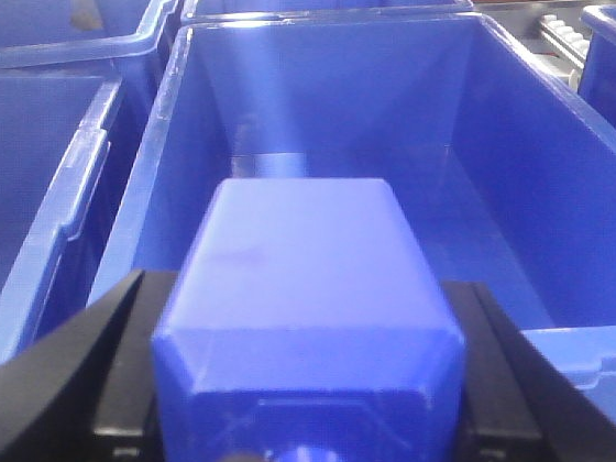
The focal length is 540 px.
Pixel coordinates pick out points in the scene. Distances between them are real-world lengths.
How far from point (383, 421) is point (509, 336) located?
1.50 inches

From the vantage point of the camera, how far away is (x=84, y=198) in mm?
364

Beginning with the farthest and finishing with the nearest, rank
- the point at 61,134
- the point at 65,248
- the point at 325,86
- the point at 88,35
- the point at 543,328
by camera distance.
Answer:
the point at 88,35
the point at 325,86
the point at 61,134
the point at 543,328
the point at 65,248

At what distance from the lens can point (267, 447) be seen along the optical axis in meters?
0.069

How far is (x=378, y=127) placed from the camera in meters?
0.684

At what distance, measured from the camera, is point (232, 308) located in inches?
3.19

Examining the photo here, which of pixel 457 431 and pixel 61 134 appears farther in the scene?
pixel 61 134

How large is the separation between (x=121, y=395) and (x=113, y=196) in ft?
1.280

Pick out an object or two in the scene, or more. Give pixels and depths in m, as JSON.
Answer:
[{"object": "bin", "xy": [523, 165], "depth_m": 0.523}, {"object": "blue block", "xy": [304, 286], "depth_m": 0.086}]

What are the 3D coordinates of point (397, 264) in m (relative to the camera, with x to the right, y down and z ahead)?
(0.015, 0.006, 0.091)

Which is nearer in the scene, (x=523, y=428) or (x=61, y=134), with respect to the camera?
(x=523, y=428)

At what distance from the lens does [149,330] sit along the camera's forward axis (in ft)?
0.319

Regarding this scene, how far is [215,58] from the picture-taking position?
617 mm

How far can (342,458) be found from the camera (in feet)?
0.230

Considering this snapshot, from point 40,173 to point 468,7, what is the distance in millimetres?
511

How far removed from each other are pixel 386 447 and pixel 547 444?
0.020 meters

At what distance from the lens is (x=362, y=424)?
6.8 cm

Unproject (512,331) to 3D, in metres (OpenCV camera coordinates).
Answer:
(0.035, 0.017, 0.097)
